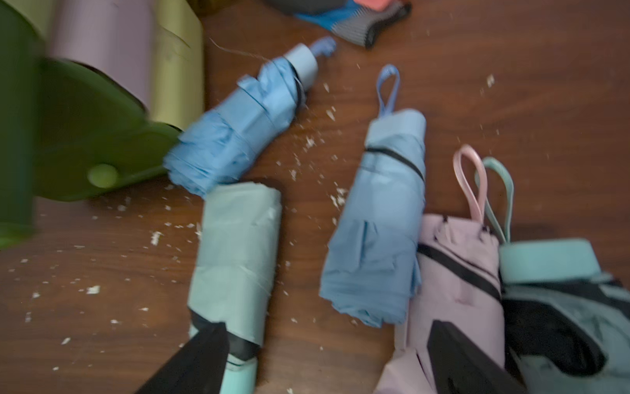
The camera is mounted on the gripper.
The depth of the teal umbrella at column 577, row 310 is 6 inches.
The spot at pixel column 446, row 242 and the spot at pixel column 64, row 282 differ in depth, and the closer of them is the spot at pixel column 446, row 242.
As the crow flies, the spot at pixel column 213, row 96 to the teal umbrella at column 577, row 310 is 15 inches.
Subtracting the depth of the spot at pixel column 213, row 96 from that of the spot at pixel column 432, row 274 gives -6 inches.
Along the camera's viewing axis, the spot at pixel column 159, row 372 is 3 inches out.
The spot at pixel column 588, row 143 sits 9 inches from the camera.
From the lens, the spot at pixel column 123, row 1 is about 9 inches away.
